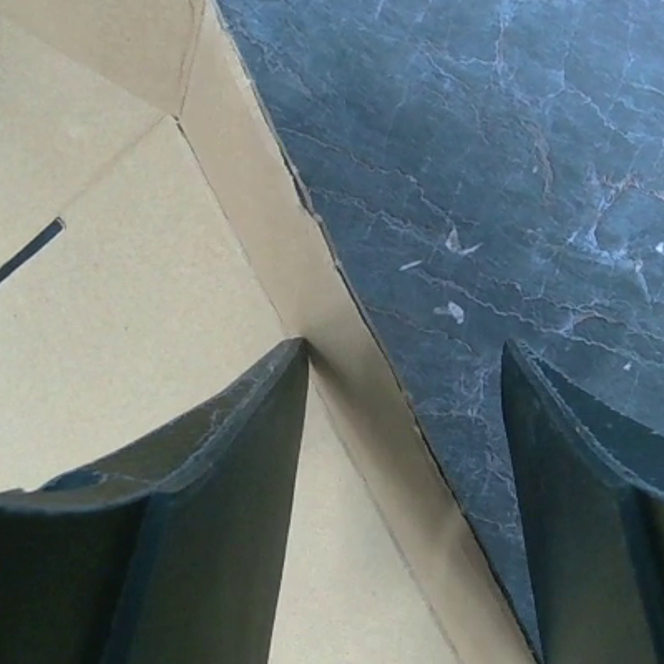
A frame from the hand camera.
State whether the paper box at x=122, y=306 appears left or right of the gripper. Left
How far forward must the end effector still travel before its fingertips draw level with the paper box at x=122, y=306? Roughly is fine. Around 4 cm
